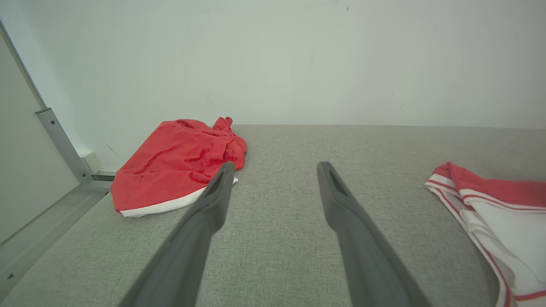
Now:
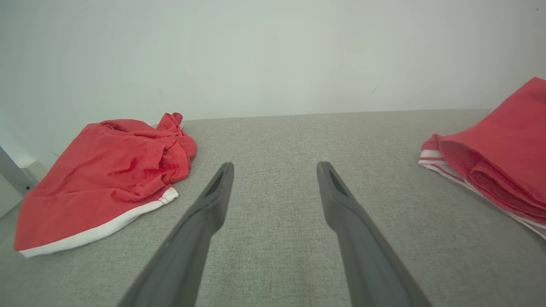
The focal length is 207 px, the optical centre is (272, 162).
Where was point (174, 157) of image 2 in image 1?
[233, 151]
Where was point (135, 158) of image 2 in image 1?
[204, 150]
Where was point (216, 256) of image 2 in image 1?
[272, 226]
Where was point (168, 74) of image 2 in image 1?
[216, 84]
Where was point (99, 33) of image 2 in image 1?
[163, 47]
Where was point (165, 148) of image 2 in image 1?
[226, 144]
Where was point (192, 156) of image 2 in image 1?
[245, 152]
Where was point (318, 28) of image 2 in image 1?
[352, 49]
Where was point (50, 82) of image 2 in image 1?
[116, 85]
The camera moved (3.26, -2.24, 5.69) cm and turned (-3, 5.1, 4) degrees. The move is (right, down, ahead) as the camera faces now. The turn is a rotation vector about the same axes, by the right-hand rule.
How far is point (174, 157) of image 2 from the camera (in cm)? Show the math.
In image 1: (233, 151)
Lens distortion: small
Without the rotation = (233, 151) rotated by (3, -5.1, -4) degrees = (212, 143)
Shift in x = 212 - 174 = 38 px
Pixels from centre = 212 - 272 = -60 px
Depth = (focal length × move right - pixels from centre × move ahead) / shift = (207 × 3.26 - (-60) × 5.69) / 38 = (674.82 - (-341.4)) / 38 = 1016.22 / 38 = 26.7 cm
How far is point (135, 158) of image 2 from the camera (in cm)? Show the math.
In image 1: (204, 150)
Lens distortion: small
Without the rotation = (204, 150) rotated by (3, -5.1, -4) degrees = (182, 144)
Shift in x = 182 - 135 = 47 px
Pixels from centre = 182 - 272 = -90 px
Depth = (focal length × move right - pixels from centre × move ahead) / shift = (207 × 3.26 - (-90) × 5.69) / 47 = (674.82 - (-512.1)) / 47 = 1186.92 / 47 = 25.3 cm
